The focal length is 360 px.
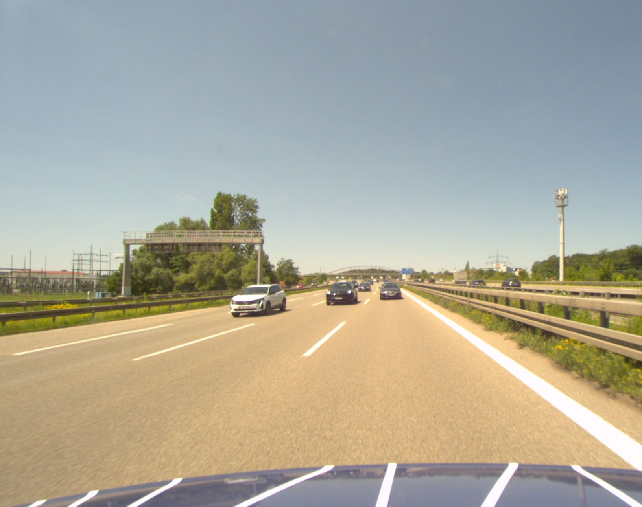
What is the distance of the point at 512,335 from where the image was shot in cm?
868

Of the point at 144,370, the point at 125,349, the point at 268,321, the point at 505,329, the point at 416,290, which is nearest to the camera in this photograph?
the point at 144,370

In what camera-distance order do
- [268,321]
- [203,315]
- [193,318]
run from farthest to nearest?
[203,315], [193,318], [268,321]

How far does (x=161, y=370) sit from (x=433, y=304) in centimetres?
1697

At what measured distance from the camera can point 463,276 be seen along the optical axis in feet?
240

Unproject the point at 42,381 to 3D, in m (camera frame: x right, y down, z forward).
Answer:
(-5.17, 2.50, 7.89)

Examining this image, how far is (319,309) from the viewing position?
22441mm

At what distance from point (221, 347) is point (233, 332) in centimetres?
334

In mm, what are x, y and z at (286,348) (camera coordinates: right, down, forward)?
(-830, 2523, 9658)

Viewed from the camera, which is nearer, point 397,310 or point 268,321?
point 268,321

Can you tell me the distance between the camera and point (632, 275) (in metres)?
39.2

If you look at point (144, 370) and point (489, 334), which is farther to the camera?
point (489, 334)

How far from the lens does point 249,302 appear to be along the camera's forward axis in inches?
739

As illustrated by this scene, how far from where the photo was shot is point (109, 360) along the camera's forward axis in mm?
9598

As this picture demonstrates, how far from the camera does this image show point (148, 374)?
7.65 m

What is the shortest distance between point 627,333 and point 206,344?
1092 cm

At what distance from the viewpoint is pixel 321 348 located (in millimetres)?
9271

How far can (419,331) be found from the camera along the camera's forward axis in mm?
10909

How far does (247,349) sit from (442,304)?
1301 cm

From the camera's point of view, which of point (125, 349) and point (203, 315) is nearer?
point (125, 349)

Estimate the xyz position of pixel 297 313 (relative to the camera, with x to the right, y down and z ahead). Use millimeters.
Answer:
(-1133, 3436, 20873)

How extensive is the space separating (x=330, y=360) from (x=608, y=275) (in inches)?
2152

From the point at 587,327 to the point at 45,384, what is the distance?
1143cm
